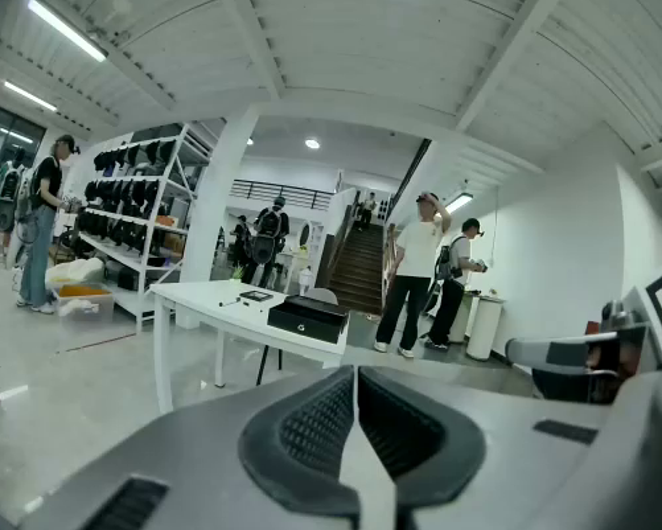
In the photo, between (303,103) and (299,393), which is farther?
(303,103)

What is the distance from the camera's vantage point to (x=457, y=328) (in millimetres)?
2547

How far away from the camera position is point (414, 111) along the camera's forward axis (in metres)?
1.734

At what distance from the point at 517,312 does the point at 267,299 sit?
2.734 meters

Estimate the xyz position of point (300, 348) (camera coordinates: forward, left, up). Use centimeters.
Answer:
(61.3, 10.1, -26.6)

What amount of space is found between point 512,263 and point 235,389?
3.402 metres

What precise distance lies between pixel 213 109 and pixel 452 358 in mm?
4418

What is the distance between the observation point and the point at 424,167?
2.810m

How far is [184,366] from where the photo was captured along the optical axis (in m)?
1.382

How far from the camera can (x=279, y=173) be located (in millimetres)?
7915

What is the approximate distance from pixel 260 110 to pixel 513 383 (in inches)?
173.50

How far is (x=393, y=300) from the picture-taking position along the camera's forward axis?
1.944 m

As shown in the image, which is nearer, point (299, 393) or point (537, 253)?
point (299, 393)

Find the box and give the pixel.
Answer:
(309, 316)

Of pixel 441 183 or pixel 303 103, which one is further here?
pixel 441 183

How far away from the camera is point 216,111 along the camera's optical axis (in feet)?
7.103

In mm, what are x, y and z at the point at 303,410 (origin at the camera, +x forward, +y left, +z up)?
(74, 13, -61)

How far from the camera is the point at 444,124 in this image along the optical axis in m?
1.680
